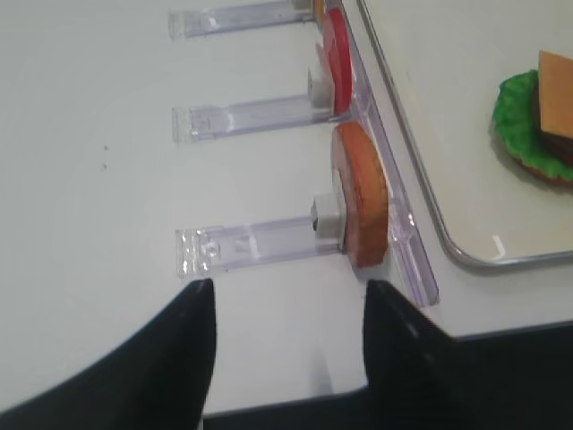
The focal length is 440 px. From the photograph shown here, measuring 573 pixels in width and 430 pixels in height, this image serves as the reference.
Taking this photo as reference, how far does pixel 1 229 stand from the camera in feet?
1.16

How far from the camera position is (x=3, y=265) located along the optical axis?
0.34 m

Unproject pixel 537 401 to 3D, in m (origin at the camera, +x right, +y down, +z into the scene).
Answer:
(0.037, 0.031, 0.065)

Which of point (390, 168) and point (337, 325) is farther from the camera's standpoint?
point (390, 168)

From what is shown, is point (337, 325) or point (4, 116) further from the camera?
point (4, 116)

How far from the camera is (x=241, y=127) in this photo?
39.8 cm

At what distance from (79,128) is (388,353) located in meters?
0.39

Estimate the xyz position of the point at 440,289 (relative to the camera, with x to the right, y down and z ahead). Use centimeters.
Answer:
(11.0, 6.8, 31.6)

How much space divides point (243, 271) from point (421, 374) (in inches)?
10.17

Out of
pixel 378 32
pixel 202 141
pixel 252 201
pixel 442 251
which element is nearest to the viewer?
pixel 442 251

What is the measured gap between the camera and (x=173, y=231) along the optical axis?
34.6cm

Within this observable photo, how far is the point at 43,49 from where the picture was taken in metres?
0.46

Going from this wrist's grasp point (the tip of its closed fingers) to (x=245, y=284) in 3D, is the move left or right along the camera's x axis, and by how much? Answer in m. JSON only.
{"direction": "left", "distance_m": 0.032}

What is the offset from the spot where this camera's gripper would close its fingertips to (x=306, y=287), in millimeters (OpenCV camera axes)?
(13, 39, 198)

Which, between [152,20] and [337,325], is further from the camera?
[152,20]

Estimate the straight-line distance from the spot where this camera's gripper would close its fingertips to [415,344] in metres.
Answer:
0.04

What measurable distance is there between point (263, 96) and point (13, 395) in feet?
0.99

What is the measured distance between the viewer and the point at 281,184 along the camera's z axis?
36.5 centimetres

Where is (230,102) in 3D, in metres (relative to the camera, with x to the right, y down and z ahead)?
(-0.054, -0.087, 0.413)

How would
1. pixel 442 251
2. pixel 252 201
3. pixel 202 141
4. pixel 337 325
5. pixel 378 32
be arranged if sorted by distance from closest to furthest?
pixel 337 325 → pixel 442 251 → pixel 252 201 → pixel 202 141 → pixel 378 32

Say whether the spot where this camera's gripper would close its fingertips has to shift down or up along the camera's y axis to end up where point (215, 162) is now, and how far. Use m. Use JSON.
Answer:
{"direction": "up", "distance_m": 0.056}

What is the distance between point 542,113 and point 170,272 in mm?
297

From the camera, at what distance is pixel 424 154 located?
1.233ft

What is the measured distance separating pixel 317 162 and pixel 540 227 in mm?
179

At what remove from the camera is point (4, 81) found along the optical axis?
438 millimetres

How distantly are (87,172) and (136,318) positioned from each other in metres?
0.14

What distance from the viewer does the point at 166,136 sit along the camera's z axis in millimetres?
395
